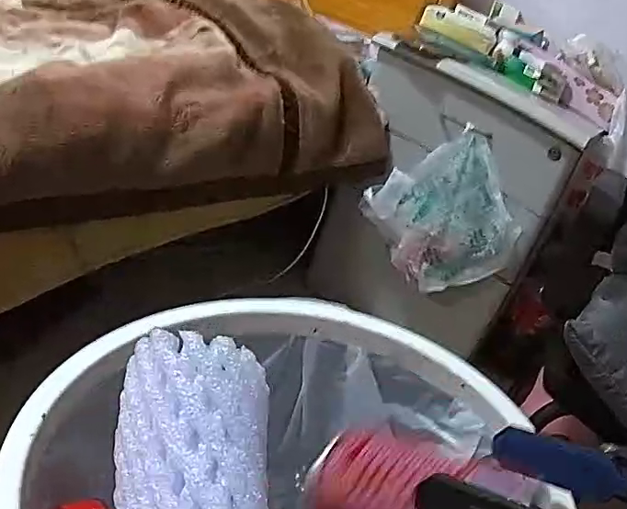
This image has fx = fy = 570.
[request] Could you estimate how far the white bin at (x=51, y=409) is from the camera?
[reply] roughly 0.206 meters
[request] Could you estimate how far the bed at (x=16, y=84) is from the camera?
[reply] roughly 0.602 meters
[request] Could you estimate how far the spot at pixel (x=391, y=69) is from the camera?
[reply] roughly 0.951 meters
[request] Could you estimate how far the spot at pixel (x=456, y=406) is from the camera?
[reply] roughly 0.279 meters
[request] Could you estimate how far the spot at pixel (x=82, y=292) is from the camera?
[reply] roughly 0.926 meters
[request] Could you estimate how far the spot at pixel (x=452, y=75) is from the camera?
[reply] roughly 0.882 meters
